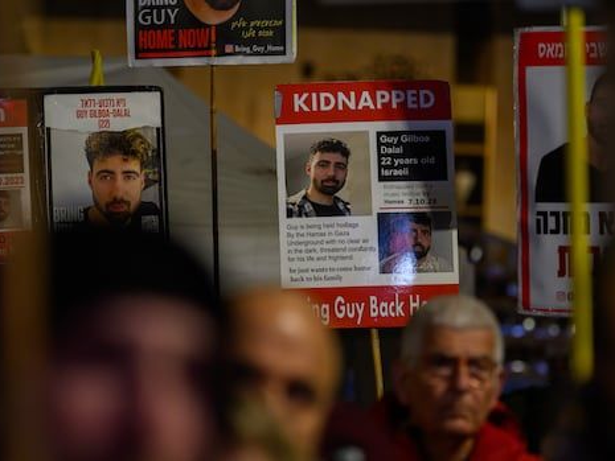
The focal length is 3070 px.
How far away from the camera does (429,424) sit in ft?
23.6

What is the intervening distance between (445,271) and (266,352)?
6.65 m

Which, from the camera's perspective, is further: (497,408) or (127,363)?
(497,408)

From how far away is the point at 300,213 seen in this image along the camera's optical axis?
10.6 metres

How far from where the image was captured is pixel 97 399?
3.28 metres

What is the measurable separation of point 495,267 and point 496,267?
0.02 metres

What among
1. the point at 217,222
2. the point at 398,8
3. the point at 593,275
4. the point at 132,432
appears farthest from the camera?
the point at 398,8

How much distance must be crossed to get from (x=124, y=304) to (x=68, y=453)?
21 centimetres

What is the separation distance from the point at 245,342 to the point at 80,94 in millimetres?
6887

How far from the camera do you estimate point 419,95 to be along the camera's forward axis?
34.7 ft

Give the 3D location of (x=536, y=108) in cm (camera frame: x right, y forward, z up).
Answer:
(79, 1061, 42)

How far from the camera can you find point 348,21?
23.9 meters

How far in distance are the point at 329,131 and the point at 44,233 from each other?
7057 mm

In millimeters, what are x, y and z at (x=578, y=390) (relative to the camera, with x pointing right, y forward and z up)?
(417, 4731, -246)

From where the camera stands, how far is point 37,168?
406 inches

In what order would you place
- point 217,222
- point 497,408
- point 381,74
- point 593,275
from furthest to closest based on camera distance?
1. point 381,74
2. point 217,222
3. point 593,275
4. point 497,408

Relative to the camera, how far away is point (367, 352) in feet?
43.0

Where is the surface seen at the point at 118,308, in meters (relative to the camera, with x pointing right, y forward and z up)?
(-0.21, 3.37, -0.09)

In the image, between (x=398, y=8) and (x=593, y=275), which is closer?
(x=593, y=275)

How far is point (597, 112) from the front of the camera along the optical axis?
10.1 meters

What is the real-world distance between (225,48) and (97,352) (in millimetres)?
7485

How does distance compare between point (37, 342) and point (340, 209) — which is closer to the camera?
point (37, 342)

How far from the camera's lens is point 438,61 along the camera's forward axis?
24451 millimetres
